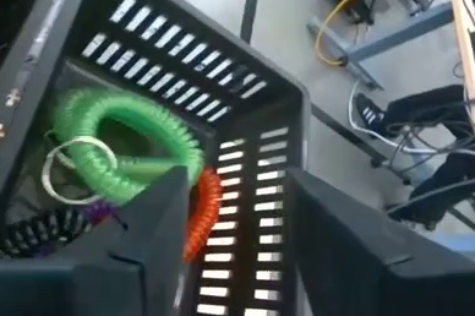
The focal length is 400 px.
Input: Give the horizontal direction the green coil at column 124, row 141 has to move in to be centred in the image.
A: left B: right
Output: B
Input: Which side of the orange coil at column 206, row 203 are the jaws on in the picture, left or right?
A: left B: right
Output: B
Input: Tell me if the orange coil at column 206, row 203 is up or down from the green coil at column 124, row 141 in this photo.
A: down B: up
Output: A
